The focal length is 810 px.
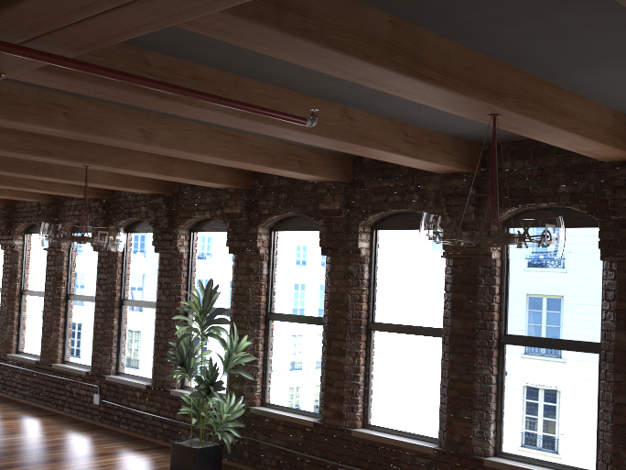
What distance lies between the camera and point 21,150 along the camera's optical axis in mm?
7120

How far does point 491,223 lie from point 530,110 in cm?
90

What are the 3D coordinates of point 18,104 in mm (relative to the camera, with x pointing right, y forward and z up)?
(-2057, 5558, 909)

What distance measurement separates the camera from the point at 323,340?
8406mm

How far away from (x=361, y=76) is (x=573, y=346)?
3715mm

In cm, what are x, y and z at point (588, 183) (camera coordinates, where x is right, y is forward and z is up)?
(216, 653, 40)

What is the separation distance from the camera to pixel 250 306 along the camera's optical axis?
9.15m

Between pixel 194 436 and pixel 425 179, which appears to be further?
pixel 194 436

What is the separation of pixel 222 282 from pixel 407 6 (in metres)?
6.42

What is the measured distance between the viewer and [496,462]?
6.92 m

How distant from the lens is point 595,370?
6594 millimetres

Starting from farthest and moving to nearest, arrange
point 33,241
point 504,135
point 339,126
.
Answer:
point 33,241, point 504,135, point 339,126

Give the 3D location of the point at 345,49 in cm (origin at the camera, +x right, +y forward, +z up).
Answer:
(14, 362, 83)

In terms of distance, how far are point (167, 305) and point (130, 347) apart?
121 cm

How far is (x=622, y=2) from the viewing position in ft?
9.37

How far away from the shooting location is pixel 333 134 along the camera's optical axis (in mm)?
5770

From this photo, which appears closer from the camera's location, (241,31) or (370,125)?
(241,31)

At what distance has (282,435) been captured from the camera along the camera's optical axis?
8632 mm

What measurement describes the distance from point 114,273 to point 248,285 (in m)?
2.82

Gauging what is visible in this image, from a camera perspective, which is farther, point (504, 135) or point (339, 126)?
point (504, 135)

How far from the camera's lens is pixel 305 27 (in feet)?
11.2

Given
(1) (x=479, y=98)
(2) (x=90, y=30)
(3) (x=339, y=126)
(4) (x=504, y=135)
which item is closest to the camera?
(2) (x=90, y=30)

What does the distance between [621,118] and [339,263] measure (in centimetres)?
331
